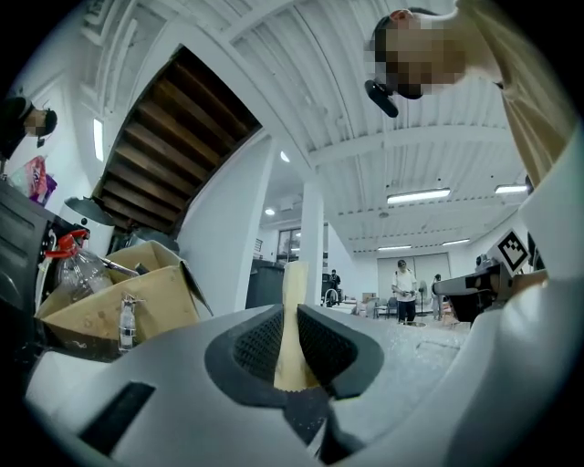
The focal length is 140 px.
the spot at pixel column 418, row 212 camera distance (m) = 2.84
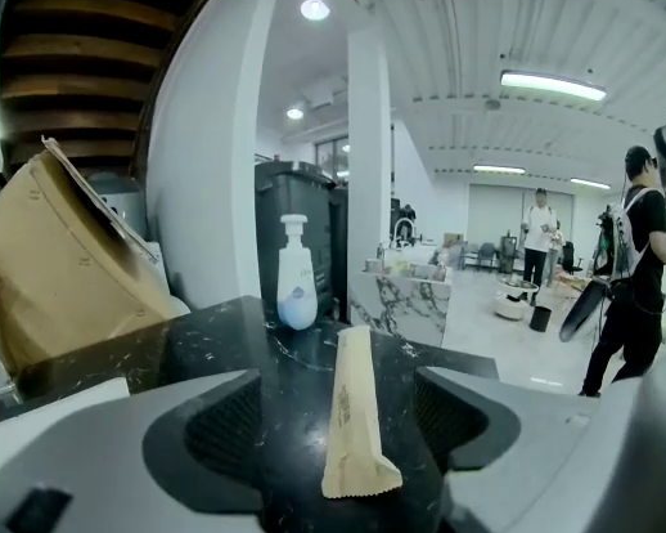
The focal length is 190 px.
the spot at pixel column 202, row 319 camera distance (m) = 0.33
